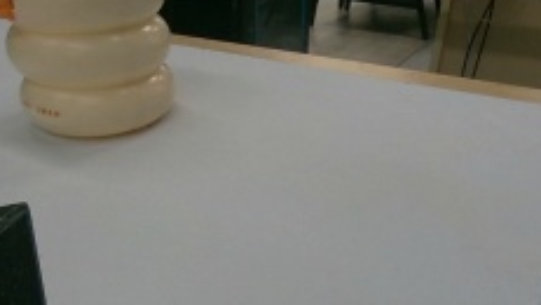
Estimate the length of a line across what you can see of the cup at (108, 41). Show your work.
Real size ≈ 9.7 cm
Edges: (8, 51), (169, 36)
Apparent size = √((169 − 8)² + (51 − 36)²) = 162 px
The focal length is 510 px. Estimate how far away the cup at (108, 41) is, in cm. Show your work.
Distance from the camera = focal length × real size / apparent size = 510 × 9.7 / 162 = 30.5 cm
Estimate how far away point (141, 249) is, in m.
0.23
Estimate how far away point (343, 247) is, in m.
0.23
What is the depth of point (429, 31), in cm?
332.2
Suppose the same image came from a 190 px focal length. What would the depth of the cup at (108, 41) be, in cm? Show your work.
Distance from the camera = focal length × real size / apparent size = 190 × 9.7 / 162 = 11.4 cm
